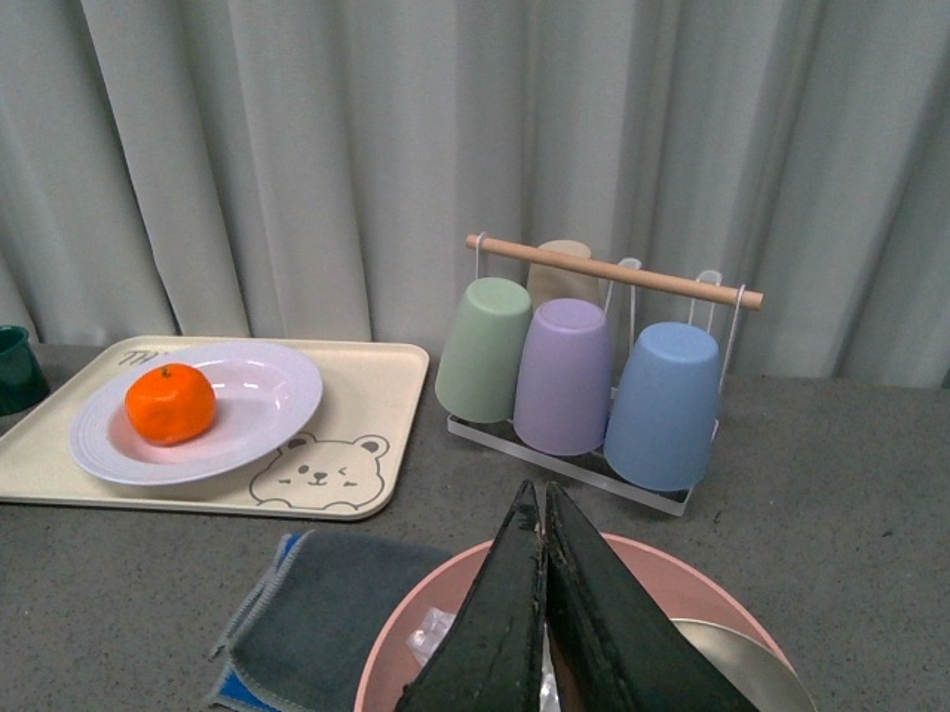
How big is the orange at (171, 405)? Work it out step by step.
Physical span ≈ 7.3 cm
Edge pixels: (156, 368), (185, 439)
Apparent span = sqrt((185 - 156)^2 + (439 - 368)^2) = 77 px
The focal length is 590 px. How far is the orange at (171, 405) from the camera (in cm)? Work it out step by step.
Depth = focal length * physical span / apparent span = 590 * 7.3 / 77 = 55.9 cm
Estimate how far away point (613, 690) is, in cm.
6.2
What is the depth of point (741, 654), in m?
0.26
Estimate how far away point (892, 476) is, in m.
0.52
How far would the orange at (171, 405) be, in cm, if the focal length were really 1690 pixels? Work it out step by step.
Depth = focal length * physical span / apparent span = 1690 * 7.3 / 77 = 160.2 cm
